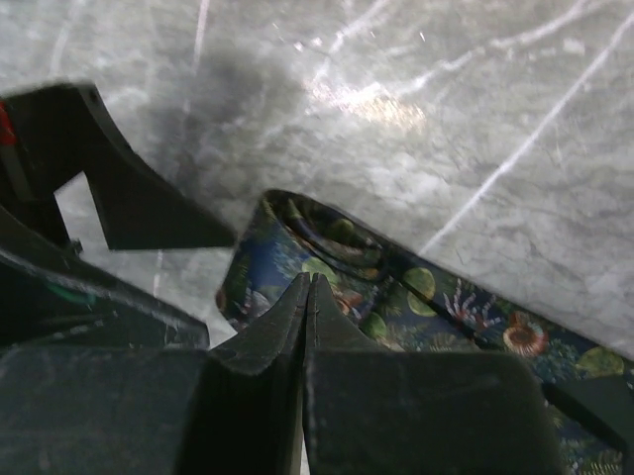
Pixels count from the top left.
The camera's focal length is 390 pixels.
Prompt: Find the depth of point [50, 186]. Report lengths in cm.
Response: 18.9 centimetres

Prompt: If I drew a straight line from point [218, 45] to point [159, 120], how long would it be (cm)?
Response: 6.5 centimetres

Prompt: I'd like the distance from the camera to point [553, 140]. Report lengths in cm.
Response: 17.5 centimetres

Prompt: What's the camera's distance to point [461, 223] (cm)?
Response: 19.6 centimetres

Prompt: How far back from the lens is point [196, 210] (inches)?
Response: 9.2 inches

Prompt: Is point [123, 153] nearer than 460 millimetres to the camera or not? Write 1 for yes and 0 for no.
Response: 1

